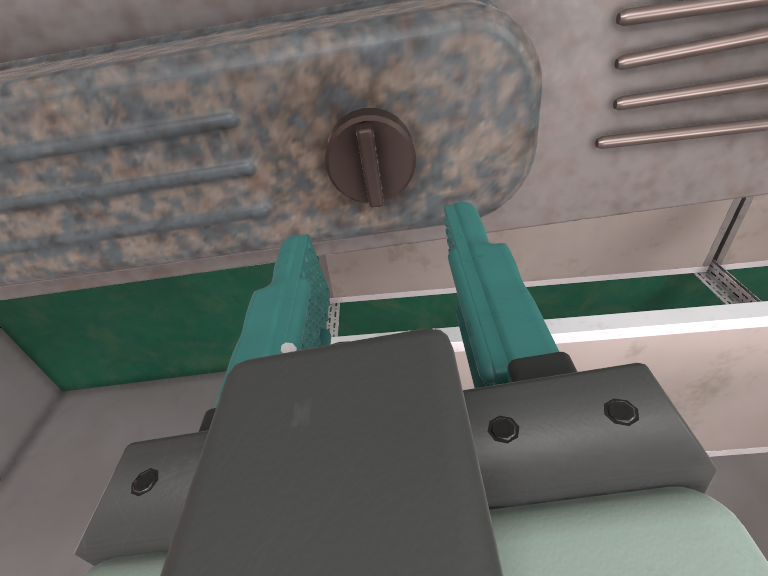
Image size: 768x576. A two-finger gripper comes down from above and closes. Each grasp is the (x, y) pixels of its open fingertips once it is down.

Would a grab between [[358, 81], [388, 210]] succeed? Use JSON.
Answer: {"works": true}

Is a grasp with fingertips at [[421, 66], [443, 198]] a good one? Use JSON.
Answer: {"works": false, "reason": "misses"}

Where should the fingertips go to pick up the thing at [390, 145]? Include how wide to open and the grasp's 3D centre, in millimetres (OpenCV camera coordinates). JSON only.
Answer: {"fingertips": [[306, 153], [434, 150]], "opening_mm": 70, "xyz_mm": [-7, -74, 231]}

